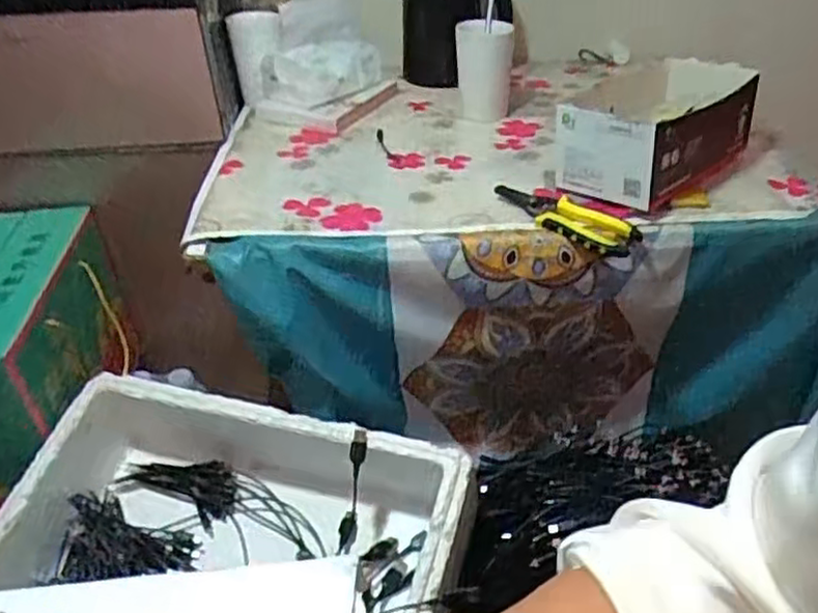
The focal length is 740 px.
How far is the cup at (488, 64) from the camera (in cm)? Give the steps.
Endpoints: (483, 19), (483, 122)
Real span ≈ 14.2 cm
Span in pixels = 122 - 19 = 103 px
Distance from the camera = focal length · real span / span in pixels = 740 · 14.2 / 103 = 102.0 cm
